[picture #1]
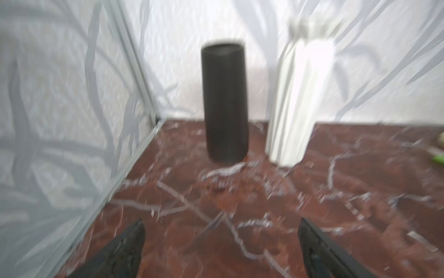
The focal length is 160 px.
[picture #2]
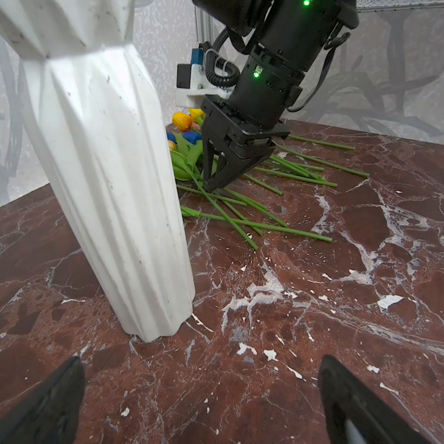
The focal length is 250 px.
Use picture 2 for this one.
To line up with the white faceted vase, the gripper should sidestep left.
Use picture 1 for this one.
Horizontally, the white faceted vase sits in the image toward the right.
